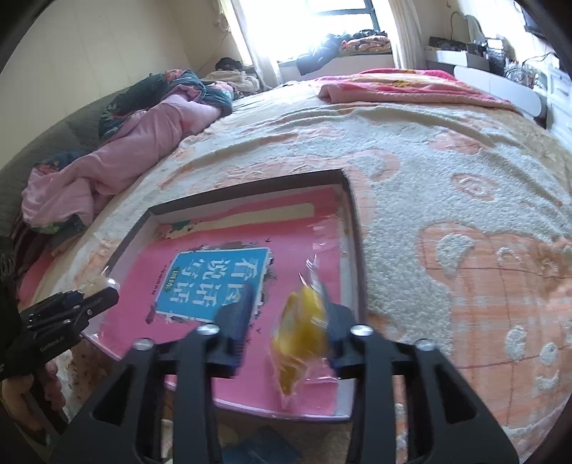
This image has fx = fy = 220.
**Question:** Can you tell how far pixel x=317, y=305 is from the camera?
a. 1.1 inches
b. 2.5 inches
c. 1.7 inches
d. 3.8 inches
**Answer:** d. 3.8 inches

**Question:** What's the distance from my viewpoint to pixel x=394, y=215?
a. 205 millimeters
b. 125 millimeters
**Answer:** a. 205 millimeters

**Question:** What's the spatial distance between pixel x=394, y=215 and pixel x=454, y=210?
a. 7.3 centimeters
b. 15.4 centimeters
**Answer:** a. 7.3 centimeters

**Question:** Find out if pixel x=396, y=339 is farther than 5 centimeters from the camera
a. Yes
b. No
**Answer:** a. Yes

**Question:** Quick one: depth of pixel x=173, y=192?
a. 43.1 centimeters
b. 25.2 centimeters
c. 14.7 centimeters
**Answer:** a. 43.1 centimeters

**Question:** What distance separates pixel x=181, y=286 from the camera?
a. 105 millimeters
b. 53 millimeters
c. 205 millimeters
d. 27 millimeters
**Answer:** c. 205 millimeters

